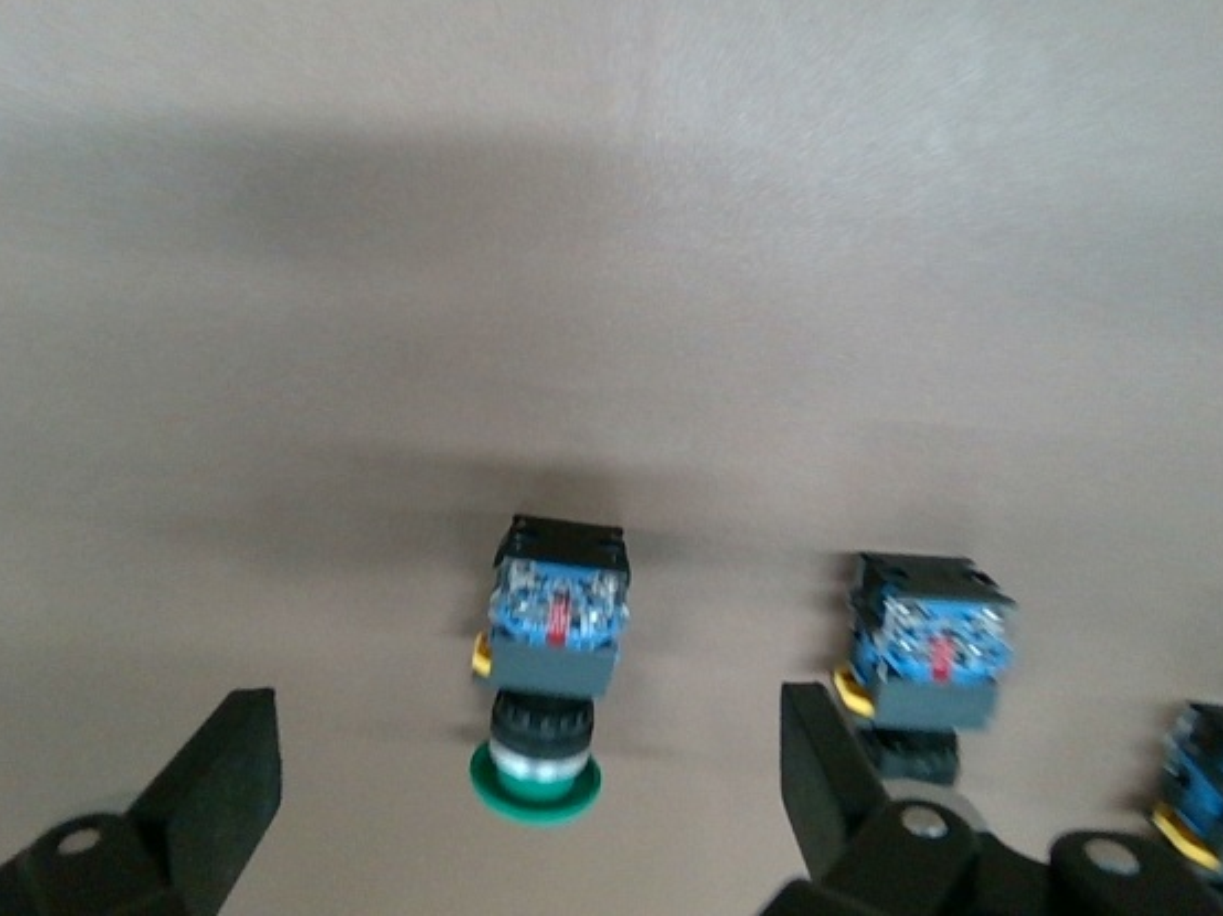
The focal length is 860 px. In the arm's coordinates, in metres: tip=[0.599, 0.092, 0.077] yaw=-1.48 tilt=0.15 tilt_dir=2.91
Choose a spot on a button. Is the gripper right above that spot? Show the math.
Button: pixel (546, 685)
Going straight down, the gripper lands at: (548, 584)
Offset right in the picture ≈ -0.002 m
Offset up in the picture ≈ -0.028 m
Picture right, in the arm's axes = (cos(yaw), sin(yaw)) = (cos(-1.48), sin(-1.48)) = (0.091, -0.996)
Picture up, in the arm's axes = (-sin(yaw), cos(yaw)) = (0.996, 0.091)
Move = offset right · picture right + offset up · picture up = -0.002 · (0.091, -0.996) + (-0.028) · (0.996, 0.091) = (-0.028, -0.001) m
New position = tip + move = (0.599, 0.092) + (-0.028, -0.001) = (0.571, 0.091) m
Length of the move = √((-0.028)² + (-0.001)²) = 0.028 m
Lined up (within 0.02 m)? 0.028 ≥ 0.02, so no
